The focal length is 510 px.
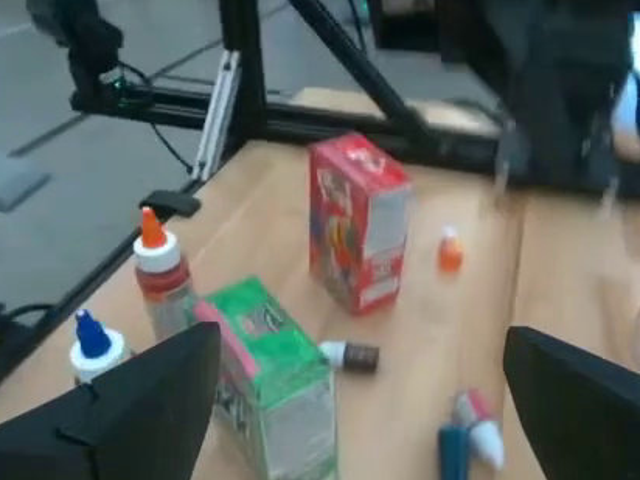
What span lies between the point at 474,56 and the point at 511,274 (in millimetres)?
280

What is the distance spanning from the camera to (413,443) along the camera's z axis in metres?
0.310

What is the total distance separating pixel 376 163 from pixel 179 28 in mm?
3773

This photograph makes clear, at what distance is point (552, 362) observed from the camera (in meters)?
0.086

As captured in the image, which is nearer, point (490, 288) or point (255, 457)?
point (255, 457)

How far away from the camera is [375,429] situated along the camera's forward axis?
1.046 ft

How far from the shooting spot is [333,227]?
1.235 ft

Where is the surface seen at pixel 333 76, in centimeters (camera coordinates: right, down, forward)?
(1.9, -22.5, 70.4)

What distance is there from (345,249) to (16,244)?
5.738 feet

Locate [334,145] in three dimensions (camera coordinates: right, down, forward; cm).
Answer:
(1.1, -6.8, 36.6)

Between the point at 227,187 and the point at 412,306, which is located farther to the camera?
the point at 227,187

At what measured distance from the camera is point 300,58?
66.0 centimetres

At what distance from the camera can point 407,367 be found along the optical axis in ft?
1.170

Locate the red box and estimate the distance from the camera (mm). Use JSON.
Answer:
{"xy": [361, 221], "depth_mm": 343}

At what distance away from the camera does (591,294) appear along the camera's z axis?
41.2cm

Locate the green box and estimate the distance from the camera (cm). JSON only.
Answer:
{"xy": [283, 386], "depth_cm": 20.4}

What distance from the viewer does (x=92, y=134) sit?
8.065 ft

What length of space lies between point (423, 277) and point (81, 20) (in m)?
0.526
